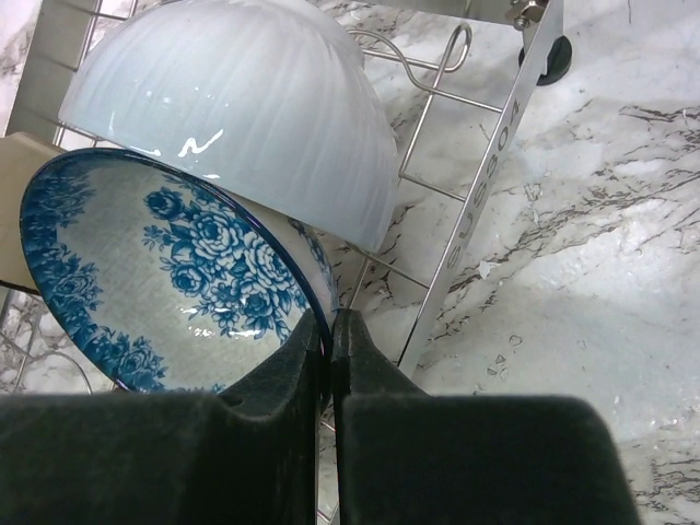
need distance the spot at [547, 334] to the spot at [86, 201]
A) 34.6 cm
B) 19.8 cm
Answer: B
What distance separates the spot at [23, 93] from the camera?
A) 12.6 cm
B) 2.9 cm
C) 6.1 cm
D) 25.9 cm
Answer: D
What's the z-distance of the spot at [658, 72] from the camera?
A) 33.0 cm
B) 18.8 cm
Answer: B
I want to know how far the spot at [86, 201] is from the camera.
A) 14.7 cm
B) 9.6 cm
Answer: A
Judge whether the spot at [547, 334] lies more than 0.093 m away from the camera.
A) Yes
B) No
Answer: A
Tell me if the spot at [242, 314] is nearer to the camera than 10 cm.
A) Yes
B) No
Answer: B
